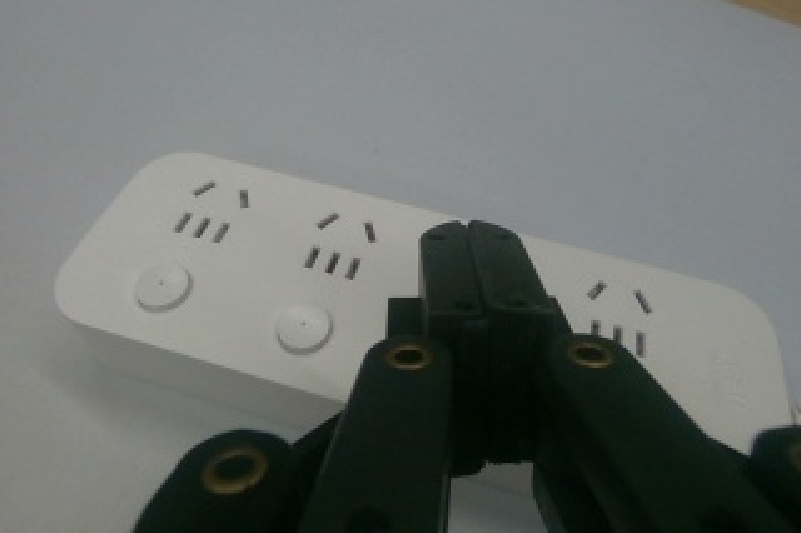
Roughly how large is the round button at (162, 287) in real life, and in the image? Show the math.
True size ≈ 1.4 cm
Edges: (136, 287), (188, 287)
Size in the image = 188 - 136 = 52 px
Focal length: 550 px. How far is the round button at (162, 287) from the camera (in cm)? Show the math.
Depth = focal length · true size / size in the image = 550 · 1.4 / 52 = 14.8 cm
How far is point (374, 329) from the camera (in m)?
0.146
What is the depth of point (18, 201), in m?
0.201
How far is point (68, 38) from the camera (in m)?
0.259
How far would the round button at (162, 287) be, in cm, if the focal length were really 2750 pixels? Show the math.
Depth = focal length · true size / size in the image = 2750 · 1.4 / 52 = 74.0 cm
